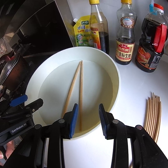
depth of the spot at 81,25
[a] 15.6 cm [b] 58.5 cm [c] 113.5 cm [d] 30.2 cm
[d] 30.2 cm
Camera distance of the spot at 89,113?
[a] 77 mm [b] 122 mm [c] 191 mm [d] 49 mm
[c] 191 mm
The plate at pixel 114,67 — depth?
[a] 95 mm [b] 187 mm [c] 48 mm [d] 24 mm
[b] 187 mm
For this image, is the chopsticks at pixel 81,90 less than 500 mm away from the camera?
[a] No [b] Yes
[b] Yes
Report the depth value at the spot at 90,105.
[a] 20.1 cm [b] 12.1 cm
[a] 20.1 cm
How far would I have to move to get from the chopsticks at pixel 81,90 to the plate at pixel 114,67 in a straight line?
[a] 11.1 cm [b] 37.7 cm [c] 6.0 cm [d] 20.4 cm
[a] 11.1 cm
